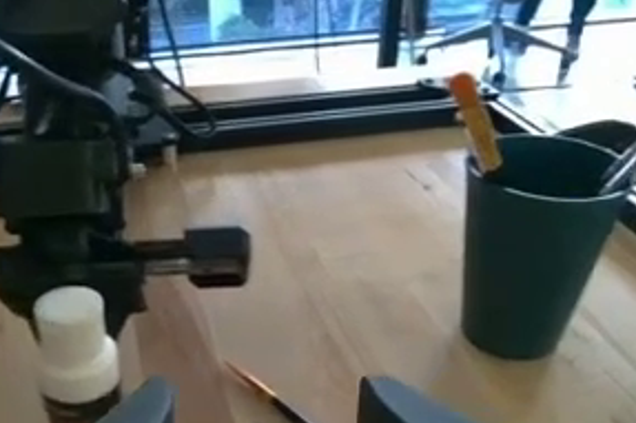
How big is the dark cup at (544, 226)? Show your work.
Physical size ≈ 12.2 cm
Edges: (539, 356), (548, 135)
Size in the image = √((548 − 539)² + (356 − 135)²) = 221 px
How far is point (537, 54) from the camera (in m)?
3.437
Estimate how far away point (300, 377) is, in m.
0.397
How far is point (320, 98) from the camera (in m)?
0.713
